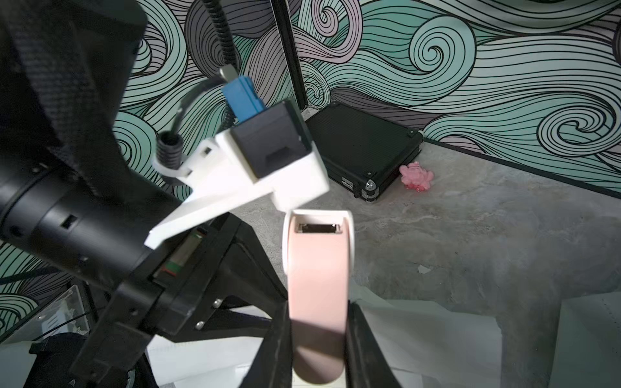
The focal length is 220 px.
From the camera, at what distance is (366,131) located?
557 millimetres

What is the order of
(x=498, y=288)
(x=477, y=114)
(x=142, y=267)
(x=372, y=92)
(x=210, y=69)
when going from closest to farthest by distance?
(x=142, y=267) → (x=498, y=288) → (x=477, y=114) → (x=210, y=69) → (x=372, y=92)

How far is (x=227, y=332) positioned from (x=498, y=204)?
0.52 metres

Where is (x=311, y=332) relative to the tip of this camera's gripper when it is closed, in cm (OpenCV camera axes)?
(-0.2, -0.2, -1.5)

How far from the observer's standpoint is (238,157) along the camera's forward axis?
9.5 centimetres

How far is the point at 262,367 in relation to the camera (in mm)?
64

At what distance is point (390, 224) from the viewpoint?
44.6 centimetres

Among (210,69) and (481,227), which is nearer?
(481,227)

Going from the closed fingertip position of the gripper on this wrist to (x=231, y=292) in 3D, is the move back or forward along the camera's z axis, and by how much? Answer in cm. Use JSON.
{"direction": "forward", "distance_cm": 3.6}

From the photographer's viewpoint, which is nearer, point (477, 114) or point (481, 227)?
point (481, 227)

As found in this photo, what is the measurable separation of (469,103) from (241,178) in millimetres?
587

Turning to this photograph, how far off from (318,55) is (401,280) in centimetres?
64.9

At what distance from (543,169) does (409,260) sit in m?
0.38

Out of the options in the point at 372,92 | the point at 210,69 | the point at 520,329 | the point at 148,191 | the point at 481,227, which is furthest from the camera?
the point at 372,92

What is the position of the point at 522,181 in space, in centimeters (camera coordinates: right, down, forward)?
(42.9, -2.0, 45.3)

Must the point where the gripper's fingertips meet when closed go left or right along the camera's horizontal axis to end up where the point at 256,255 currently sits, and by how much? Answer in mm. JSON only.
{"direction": "left", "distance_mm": 42}

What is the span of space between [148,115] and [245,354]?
548 millimetres

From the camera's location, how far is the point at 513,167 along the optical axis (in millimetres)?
509

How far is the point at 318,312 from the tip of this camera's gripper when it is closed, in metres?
0.02

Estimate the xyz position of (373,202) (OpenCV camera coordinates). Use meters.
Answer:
(0.128, 0.021, 0.487)

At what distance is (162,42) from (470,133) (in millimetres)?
734

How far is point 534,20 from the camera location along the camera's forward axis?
37.0 cm

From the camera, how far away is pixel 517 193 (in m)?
0.44

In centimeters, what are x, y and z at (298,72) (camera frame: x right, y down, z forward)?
(-6.2, -39.7, 78.0)

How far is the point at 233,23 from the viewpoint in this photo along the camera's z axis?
0.57m

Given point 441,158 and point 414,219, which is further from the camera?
point 441,158

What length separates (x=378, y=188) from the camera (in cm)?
47.1
